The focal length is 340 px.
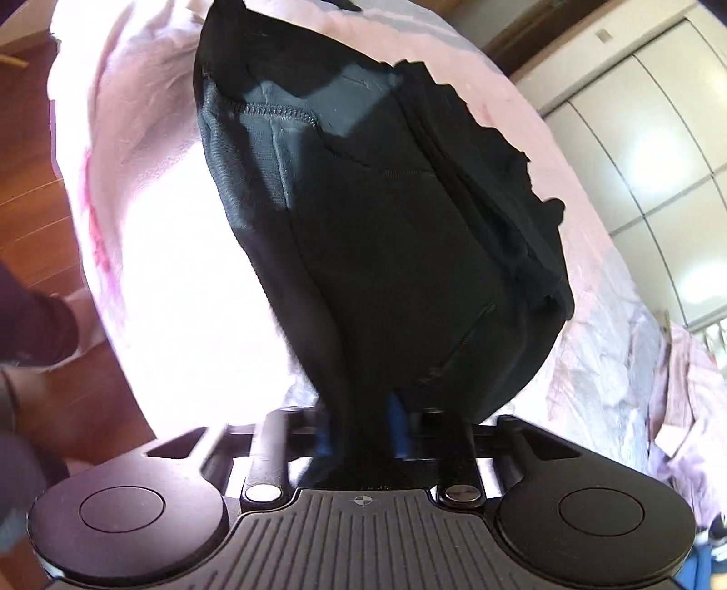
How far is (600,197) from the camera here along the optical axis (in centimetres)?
168.7

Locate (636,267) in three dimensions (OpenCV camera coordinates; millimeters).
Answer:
(1645, -295, 1587)

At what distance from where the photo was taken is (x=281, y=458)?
0.073 meters

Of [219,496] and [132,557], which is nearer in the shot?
[132,557]

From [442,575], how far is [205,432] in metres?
0.071

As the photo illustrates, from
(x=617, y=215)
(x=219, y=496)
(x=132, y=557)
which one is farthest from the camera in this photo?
(x=617, y=215)

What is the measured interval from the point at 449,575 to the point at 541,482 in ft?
0.103

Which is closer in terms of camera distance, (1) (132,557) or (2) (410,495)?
(1) (132,557)

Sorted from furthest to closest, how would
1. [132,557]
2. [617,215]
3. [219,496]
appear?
[617,215] → [219,496] → [132,557]

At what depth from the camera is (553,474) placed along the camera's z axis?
0.198ft

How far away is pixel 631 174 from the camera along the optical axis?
4.882 feet

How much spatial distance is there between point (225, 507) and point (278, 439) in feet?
0.091

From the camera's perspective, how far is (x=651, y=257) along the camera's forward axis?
4.918 feet

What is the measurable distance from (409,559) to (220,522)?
0.033 metres

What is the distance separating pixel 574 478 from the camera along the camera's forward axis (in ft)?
0.188

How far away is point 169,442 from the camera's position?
0.074 metres

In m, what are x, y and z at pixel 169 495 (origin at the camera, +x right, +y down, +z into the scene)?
(-0.039, 0.035, 0.051)

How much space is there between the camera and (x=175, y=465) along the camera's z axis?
0.202ft

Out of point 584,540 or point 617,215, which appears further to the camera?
point 617,215

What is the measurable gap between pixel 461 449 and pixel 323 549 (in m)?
0.044

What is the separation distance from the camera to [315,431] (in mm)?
93

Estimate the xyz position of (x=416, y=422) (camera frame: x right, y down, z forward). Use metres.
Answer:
(0.014, 0.032, 0.098)
